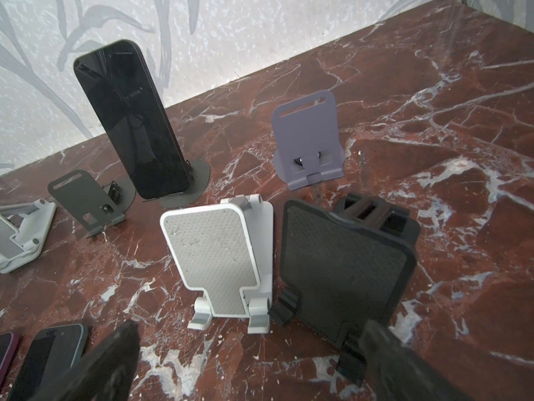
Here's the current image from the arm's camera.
Prompt: To reach the black stand at (344, 264), how far do I go left or right, up or down, forward or back (mm)? Roughly is fine.
Response: 54 millimeters right, 4 millimeters up, 33 millimeters forward

Prompt: lateral delta fingertips to the grey stand at (199, 176)
Answer in mm. Roughly is fine.
Response: 65 millimeters left

Prompt: Along the approach axis only, how far from the fingertips to the grey stand at (199, 176) (mm)? Roughly is fine.
Response: 242 millimeters

